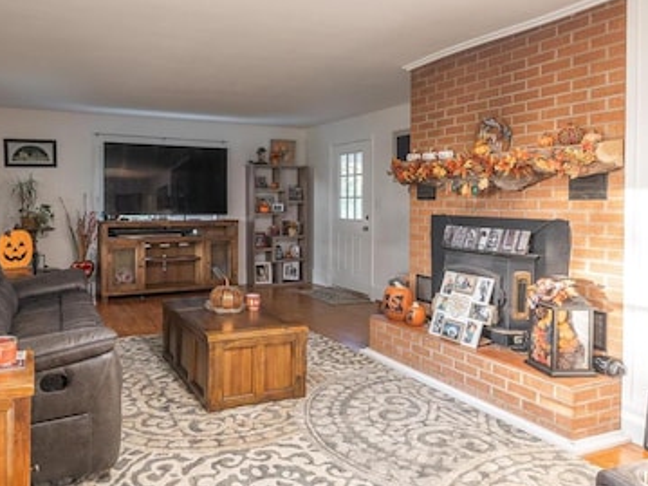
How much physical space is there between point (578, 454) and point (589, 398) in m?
0.27

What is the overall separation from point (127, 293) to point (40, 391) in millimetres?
4265

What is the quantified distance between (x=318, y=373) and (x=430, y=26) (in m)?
2.28

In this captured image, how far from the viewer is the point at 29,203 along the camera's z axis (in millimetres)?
5737

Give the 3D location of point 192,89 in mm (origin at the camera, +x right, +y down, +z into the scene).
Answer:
(-1259, -1445, 4833)

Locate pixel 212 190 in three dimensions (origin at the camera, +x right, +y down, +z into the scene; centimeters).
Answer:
(-148, -68, 669)

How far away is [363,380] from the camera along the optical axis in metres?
3.39

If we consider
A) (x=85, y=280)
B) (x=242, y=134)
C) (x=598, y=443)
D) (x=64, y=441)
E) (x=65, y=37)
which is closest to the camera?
(x=64, y=441)

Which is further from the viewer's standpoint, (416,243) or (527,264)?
(416,243)

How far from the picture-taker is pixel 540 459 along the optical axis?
2461mm

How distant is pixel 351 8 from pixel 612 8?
52.3 inches

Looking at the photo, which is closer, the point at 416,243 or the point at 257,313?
the point at 257,313

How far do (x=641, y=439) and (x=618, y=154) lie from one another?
1401 millimetres

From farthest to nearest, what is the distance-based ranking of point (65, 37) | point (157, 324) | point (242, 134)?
point (242, 134)
point (157, 324)
point (65, 37)

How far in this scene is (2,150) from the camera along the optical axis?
5.62m

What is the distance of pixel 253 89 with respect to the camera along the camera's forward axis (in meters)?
4.89

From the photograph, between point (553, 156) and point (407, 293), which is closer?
point (553, 156)

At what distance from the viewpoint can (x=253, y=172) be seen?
6.84 meters

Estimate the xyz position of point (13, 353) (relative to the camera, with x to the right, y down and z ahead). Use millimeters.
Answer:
(-954, 338, 1509)

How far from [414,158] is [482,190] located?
723 mm

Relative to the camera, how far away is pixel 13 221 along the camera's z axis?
18.8ft

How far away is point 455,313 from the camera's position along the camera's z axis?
3423 mm

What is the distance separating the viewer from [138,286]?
6017mm
